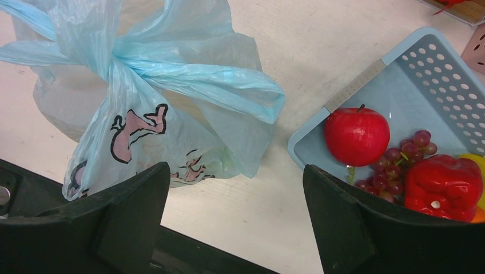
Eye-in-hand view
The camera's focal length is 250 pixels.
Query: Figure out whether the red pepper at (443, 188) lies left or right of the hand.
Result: Right.
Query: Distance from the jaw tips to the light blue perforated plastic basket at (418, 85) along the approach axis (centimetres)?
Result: 19.3 cm or so.
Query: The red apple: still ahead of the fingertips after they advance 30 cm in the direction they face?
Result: nope
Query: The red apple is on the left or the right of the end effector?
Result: Confirmed: right.
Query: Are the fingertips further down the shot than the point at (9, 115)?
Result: Yep.
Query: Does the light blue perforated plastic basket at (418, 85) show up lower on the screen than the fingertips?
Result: Nope.
